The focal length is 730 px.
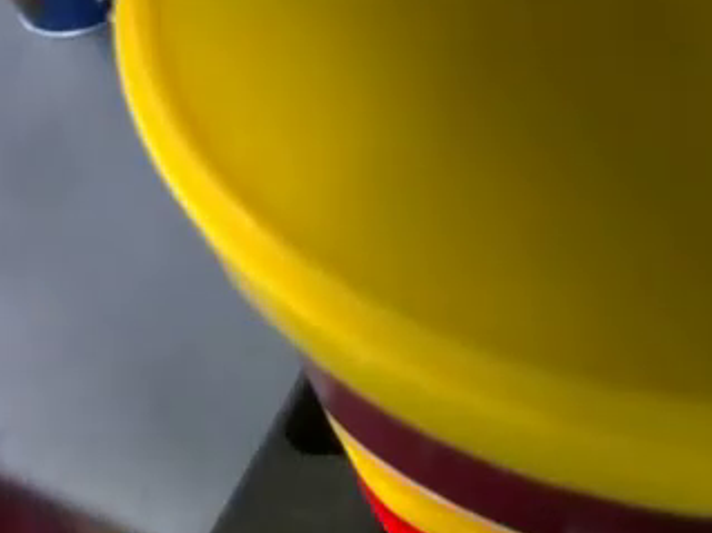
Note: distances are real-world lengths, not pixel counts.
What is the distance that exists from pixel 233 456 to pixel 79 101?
0.225 metres

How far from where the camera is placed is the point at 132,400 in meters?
0.317

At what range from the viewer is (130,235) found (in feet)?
1.198

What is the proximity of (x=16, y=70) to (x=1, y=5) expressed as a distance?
63mm

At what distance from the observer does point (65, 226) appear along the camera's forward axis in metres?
0.374

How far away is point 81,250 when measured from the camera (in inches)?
14.36

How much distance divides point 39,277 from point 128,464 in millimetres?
106

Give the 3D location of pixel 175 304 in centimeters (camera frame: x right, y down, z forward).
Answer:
(-7.6, 1.7, 33.9)

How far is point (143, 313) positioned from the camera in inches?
13.35

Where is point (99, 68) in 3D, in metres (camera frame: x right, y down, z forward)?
(-0.136, -0.108, 0.432)

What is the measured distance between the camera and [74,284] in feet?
1.164

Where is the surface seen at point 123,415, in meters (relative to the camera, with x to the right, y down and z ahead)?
(-0.090, 0.060, 0.314)

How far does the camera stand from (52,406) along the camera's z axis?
32.2 centimetres

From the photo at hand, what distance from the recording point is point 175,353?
1.068 ft

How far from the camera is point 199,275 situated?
0.345 meters
